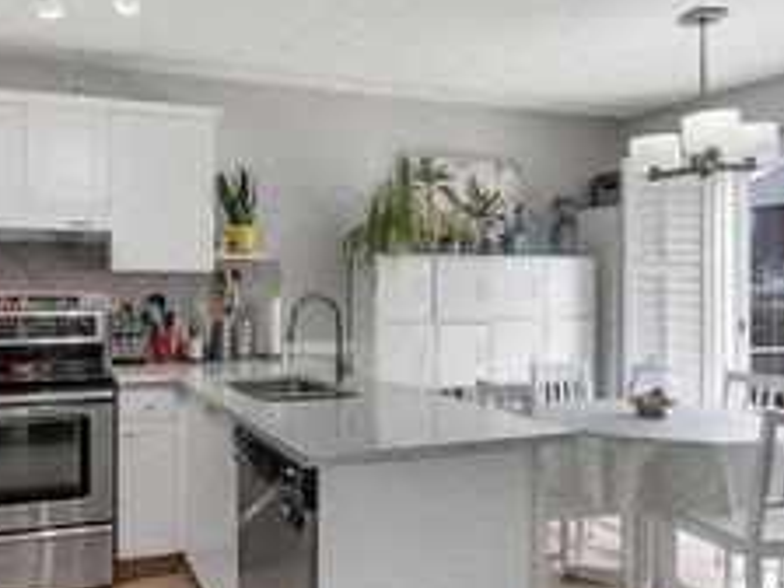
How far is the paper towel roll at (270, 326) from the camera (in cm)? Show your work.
Endpoints: (270, 294), (270, 359)
True size ≈ 35.4 cm
Apparent size = 359 - 294 = 65 px
Focal length ≈ 770 px
Distance = focal length × true size / apparent size = 770 × 35.4 / 65 = 419.4 cm
